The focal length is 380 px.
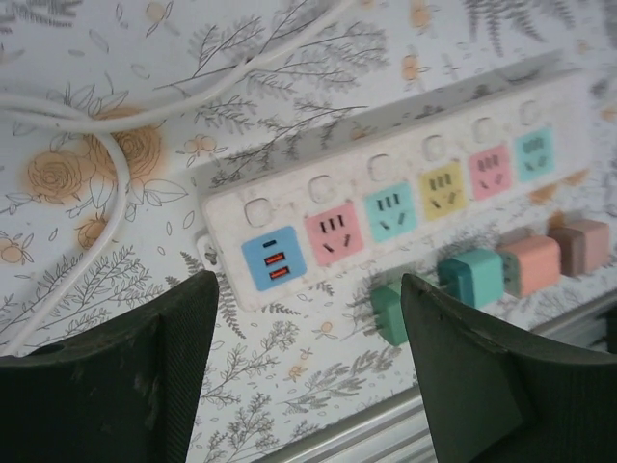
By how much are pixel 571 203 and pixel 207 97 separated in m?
0.330

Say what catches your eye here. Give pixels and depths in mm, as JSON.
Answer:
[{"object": "power strip", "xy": [405, 206], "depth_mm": 256}]

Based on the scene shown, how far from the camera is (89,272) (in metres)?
0.232

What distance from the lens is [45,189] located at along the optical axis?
0.216 m

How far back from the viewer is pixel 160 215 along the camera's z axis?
0.238 m

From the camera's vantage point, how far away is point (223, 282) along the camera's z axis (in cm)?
26.0

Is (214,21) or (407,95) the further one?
(407,95)

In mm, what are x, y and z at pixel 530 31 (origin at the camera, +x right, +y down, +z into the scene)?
(176, -157, 292)

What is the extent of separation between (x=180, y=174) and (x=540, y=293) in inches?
13.36

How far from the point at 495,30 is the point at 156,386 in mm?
324

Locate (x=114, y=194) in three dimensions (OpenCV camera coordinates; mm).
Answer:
(-115, -23, 227)

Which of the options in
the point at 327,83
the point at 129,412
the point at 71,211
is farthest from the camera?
the point at 327,83

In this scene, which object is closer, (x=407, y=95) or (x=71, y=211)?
(x=71, y=211)

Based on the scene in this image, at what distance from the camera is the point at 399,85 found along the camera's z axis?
268 mm

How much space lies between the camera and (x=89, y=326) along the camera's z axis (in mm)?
239

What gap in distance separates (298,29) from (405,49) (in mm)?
79

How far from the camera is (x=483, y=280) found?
296 millimetres

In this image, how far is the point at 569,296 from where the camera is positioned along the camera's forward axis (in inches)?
14.59
